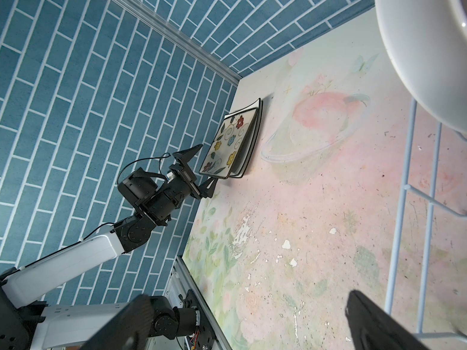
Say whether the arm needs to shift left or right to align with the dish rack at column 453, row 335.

right

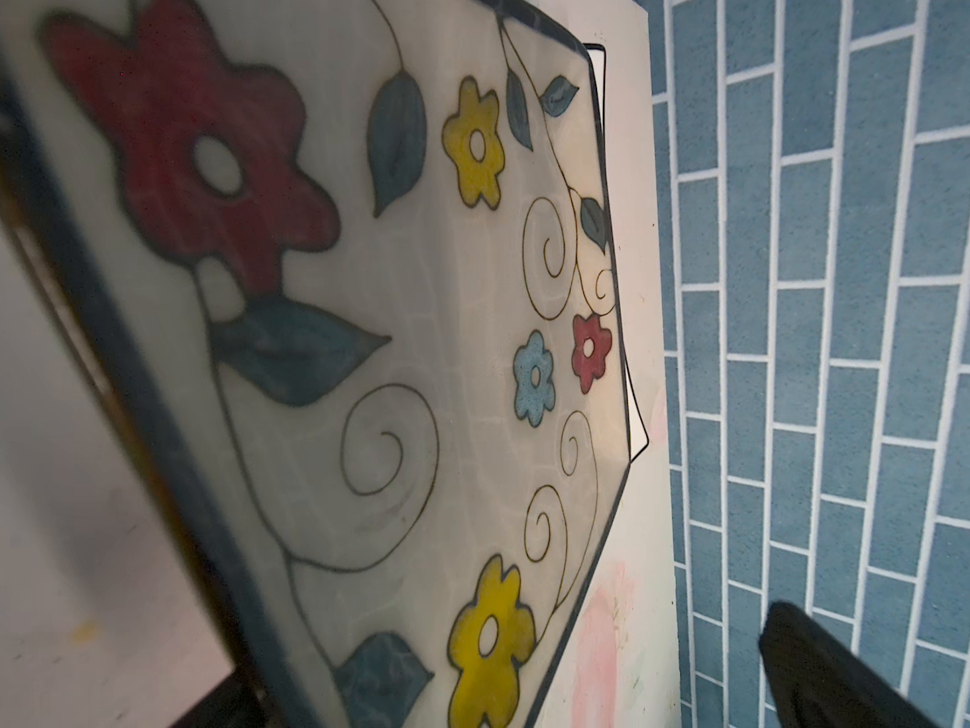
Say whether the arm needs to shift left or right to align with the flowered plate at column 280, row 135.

left

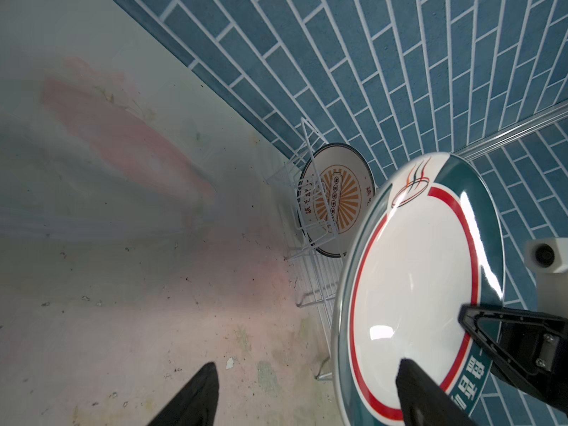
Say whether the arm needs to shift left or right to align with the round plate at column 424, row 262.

right

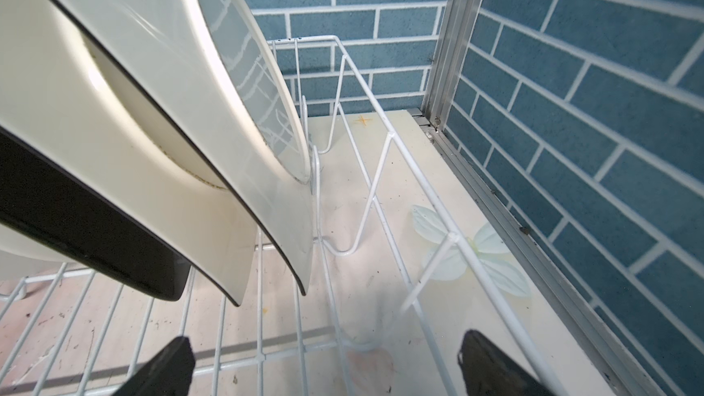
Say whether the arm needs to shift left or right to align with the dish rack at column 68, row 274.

left

